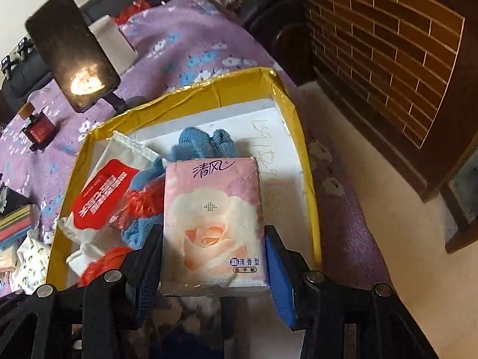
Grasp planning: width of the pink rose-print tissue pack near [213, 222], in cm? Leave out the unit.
4.7
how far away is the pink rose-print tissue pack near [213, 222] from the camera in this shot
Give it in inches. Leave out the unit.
4.3
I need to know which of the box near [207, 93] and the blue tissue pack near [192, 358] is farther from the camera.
box
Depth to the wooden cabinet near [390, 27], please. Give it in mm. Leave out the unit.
457
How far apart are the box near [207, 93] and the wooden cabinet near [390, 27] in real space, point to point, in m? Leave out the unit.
0.672
